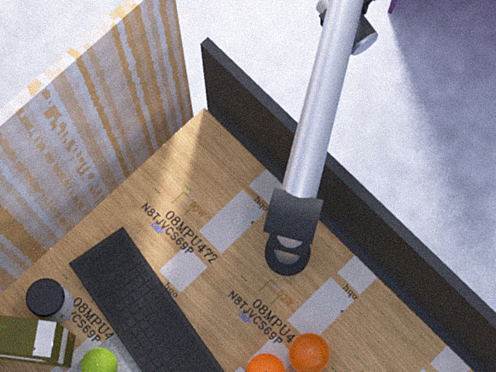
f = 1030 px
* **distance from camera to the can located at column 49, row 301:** 192 centimetres
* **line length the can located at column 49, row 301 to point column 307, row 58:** 134 centimetres
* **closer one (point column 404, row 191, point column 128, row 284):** point column 128, row 284
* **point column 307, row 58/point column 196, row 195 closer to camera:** point column 196, row 195
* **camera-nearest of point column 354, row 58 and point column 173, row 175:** point column 173, row 175
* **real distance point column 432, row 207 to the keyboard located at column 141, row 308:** 115 centimetres
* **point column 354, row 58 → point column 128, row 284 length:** 125 centimetres
